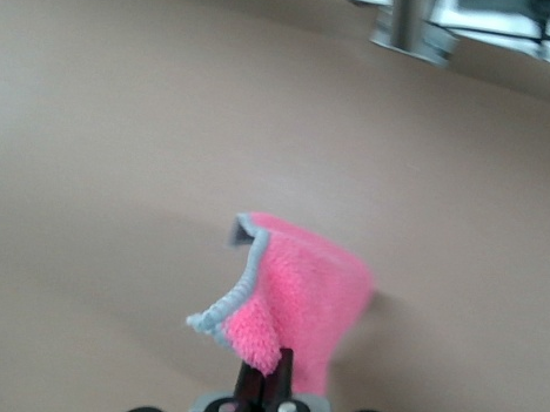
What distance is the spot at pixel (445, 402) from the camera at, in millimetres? 434 millimetres
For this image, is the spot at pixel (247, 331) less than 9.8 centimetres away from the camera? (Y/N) N
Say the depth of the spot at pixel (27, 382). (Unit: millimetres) 535 millimetres
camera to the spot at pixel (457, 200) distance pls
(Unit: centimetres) 46.9 centimetres
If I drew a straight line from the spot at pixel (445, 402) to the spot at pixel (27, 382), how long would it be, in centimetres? 46.3 centimetres
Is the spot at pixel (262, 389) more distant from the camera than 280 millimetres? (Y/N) N
